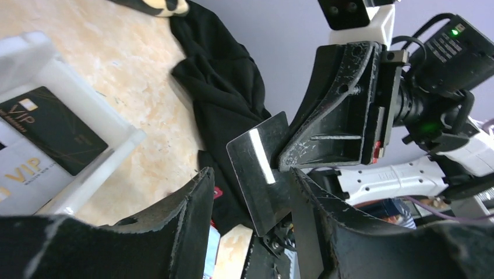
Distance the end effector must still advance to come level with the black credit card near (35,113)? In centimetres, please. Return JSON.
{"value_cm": 8.8}

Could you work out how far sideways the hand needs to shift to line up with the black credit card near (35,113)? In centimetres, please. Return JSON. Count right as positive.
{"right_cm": -20.3}

